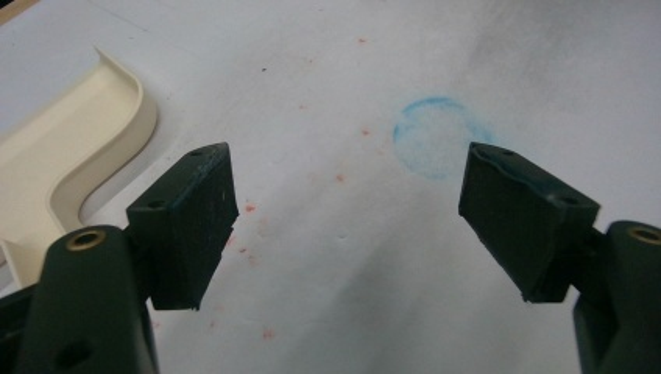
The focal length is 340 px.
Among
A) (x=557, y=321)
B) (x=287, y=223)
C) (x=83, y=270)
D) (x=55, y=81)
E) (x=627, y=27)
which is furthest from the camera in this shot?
(x=55, y=81)

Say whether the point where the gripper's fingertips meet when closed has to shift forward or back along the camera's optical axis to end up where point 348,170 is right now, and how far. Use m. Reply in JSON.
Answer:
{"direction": "forward", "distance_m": 0.058}

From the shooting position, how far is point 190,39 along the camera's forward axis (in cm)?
24.4

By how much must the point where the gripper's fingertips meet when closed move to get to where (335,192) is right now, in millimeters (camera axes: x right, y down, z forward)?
(-2, 7, 53)

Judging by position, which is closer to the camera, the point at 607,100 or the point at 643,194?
the point at 643,194

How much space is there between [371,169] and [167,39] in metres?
0.194

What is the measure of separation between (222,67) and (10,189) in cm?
14.4

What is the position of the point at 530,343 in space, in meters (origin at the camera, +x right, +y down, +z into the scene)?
(0.070, 0.055, 0.118)

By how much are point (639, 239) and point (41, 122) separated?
0.986ft

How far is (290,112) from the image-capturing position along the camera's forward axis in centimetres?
19.1

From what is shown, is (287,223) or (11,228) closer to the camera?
(287,223)

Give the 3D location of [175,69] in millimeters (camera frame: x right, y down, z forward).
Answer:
(-106, -81, 230)

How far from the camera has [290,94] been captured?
0.198 meters

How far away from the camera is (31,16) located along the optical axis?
306mm

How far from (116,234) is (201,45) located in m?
0.203

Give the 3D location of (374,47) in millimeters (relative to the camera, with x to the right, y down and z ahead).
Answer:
(27, -85, 205)

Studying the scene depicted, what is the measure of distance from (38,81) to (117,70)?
0.092 m

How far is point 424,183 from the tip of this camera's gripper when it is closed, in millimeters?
61

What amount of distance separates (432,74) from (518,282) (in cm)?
13.4

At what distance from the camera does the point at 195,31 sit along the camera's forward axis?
248 mm

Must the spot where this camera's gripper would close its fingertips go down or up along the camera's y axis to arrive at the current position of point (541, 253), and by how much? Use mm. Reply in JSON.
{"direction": "down", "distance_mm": 20}

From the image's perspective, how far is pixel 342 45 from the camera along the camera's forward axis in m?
0.211

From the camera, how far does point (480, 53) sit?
0.187m

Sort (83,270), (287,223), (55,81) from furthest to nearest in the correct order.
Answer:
(55,81), (287,223), (83,270)

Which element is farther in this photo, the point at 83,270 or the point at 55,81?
the point at 55,81

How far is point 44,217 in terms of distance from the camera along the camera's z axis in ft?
0.600

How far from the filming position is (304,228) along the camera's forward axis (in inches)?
6.08
